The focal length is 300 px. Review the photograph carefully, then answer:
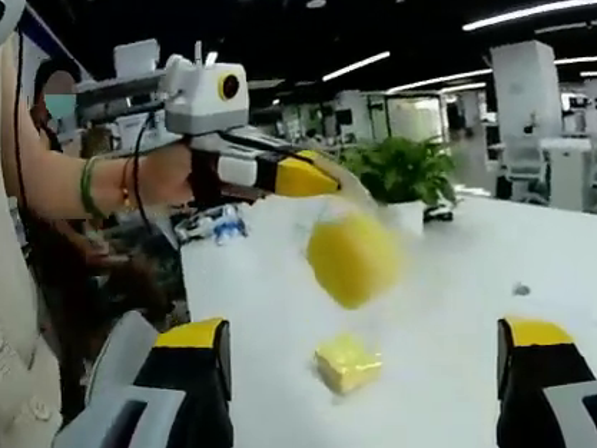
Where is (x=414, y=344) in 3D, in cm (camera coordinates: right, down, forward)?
(18.7, 21.2, 46.2)

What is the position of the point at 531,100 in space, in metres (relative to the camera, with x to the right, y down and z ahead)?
(4.008, -2.123, 3.785)

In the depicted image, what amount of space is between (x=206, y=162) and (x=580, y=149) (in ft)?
10.734

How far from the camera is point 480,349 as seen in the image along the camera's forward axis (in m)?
0.395

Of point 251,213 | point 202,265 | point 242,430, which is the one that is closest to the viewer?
point 242,430

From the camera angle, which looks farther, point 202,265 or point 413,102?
point 413,102

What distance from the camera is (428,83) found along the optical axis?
185.80 inches

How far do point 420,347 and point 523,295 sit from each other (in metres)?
0.254

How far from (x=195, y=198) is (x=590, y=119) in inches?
237.86

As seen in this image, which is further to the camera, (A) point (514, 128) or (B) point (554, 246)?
(A) point (514, 128)

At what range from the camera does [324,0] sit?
2858 mm

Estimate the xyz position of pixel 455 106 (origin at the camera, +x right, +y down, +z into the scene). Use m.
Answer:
(2.839, -2.154, 4.692)

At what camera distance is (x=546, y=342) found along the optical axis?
0.064 m

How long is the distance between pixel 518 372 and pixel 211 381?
0.283ft

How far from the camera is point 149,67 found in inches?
85.32

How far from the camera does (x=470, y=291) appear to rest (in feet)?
1.828

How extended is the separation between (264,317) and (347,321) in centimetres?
18.7

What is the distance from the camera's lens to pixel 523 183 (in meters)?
2.770

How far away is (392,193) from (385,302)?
1.147ft

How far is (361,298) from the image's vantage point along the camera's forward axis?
0.758ft

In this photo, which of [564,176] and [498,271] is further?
[564,176]

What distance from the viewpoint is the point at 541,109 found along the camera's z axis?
12.084 ft

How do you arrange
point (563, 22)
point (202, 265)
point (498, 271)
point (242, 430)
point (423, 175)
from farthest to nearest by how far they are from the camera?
point (563, 22), point (202, 265), point (423, 175), point (498, 271), point (242, 430)
